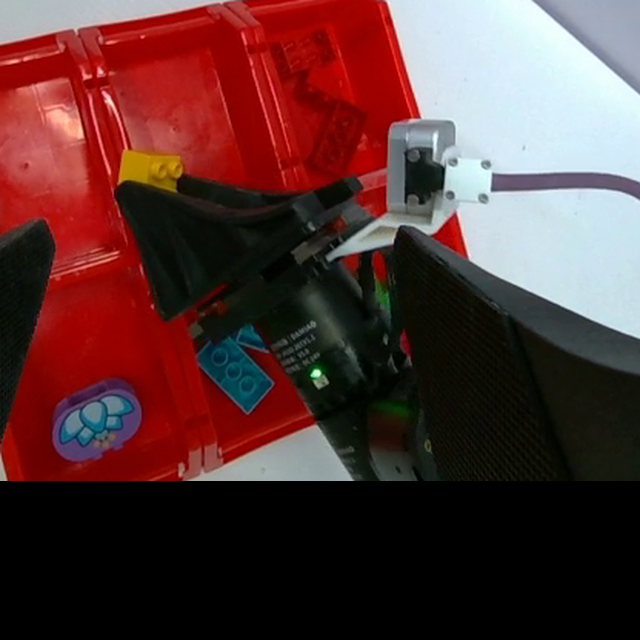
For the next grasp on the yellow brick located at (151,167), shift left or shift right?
left
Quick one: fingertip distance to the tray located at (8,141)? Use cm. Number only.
36.0
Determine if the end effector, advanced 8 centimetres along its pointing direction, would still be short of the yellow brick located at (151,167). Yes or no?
Yes
